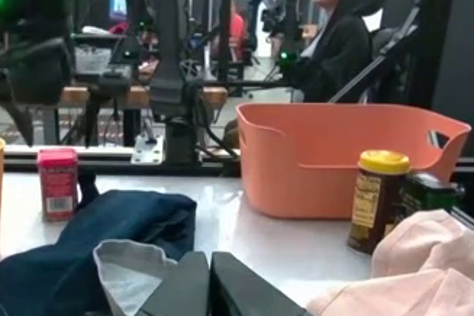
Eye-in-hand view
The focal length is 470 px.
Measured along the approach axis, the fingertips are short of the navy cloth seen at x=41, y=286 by 26.5 centimetres.
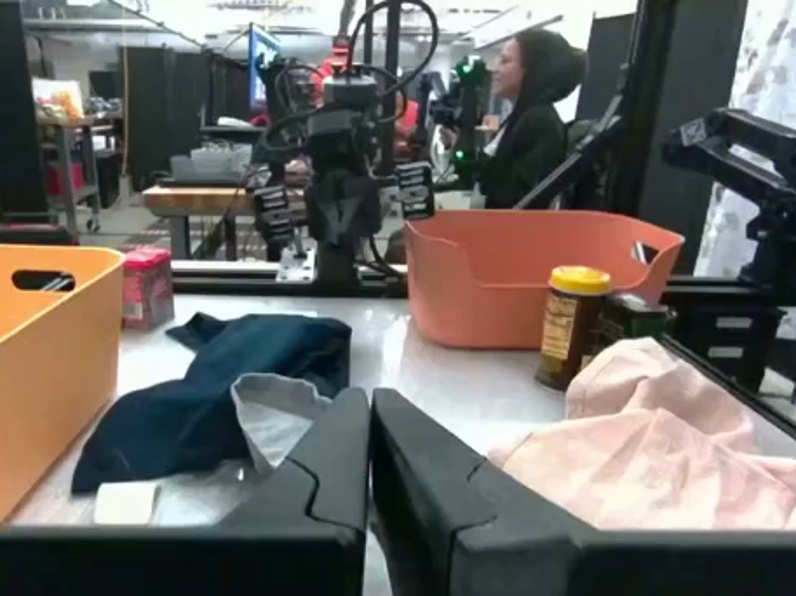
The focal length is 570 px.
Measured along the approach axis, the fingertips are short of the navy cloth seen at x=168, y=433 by 26.1 centimetres.
